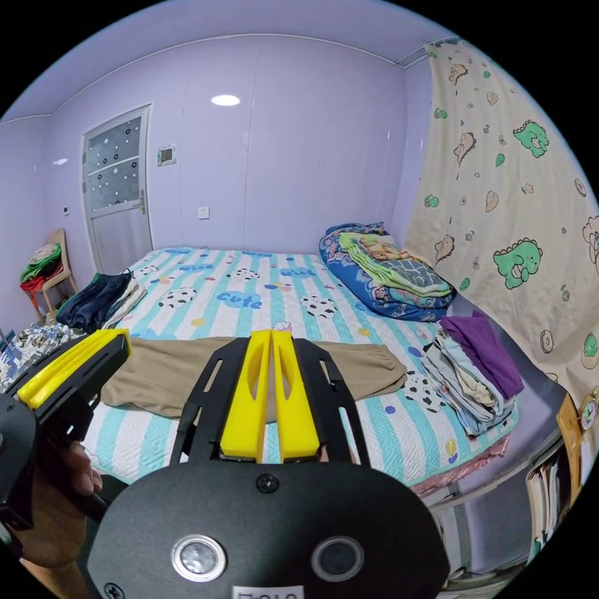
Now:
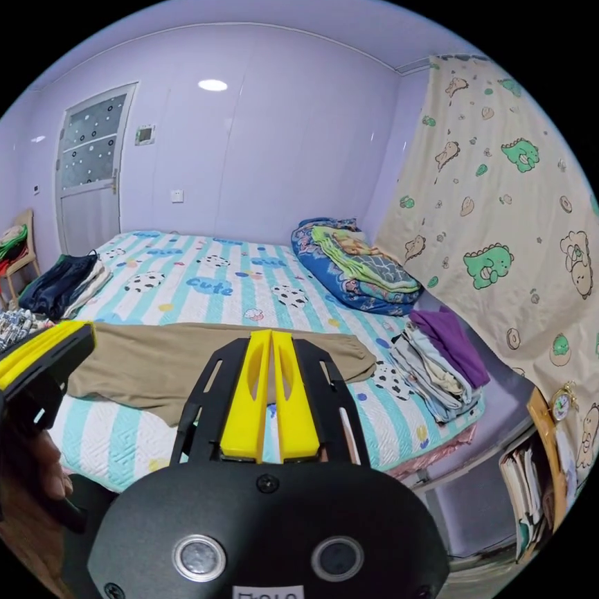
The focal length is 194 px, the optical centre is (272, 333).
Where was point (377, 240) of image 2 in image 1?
[406, 243]
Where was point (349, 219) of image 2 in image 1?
[376, 223]
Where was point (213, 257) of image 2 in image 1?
[243, 271]
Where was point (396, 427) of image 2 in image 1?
[424, 441]
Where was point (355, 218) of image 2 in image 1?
[382, 221]
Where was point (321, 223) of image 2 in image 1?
[348, 229]
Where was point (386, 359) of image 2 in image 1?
[417, 368]
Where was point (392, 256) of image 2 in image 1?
[422, 259]
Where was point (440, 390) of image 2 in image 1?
[472, 401]
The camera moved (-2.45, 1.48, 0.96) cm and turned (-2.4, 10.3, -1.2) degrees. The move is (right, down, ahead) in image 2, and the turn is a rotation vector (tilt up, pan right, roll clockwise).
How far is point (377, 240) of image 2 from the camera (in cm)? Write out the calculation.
In image 1: (406, 243)
Lens distortion: too large to triangulate
Estimated depth ≈ 120.3 cm
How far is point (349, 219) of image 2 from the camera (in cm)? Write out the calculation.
In image 1: (376, 223)
Lens distortion: too large to triangulate
Estimated depth ≈ 144.9 cm
